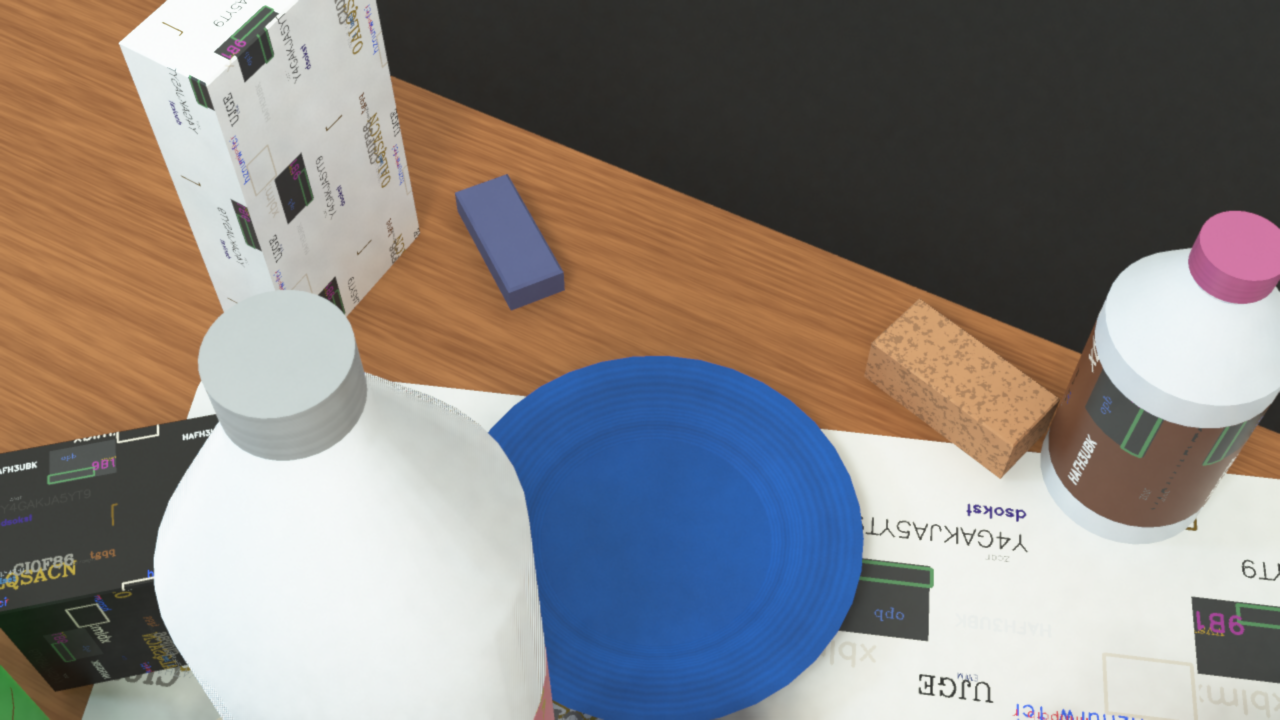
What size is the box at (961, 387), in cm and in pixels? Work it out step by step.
True size ≈ 7.7 cm
Endpoints: (885, 330), (1034, 442)
Size in the image = √((1034 − 885)² + (442 − 330)²) = 186 px
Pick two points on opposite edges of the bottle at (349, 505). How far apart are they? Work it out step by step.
True size ≈ 8.1 cm
Endpoints: (168, 505), (525, 505)
Size in the image = 525 − 168 = 357 px
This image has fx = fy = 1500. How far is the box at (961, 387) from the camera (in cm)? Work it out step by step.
Depth = focal length × true size ÷ size in the image = 1500 × 7.7 ÷ 186 = 62.1 cm
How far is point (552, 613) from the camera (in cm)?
58.7
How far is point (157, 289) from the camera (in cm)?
68.5
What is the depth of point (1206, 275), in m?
0.51
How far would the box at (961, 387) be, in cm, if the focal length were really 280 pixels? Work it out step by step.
Depth = focal length × true size ÷ size in the image = 280 × 7.7 ÷ 186 = 11.6 cm
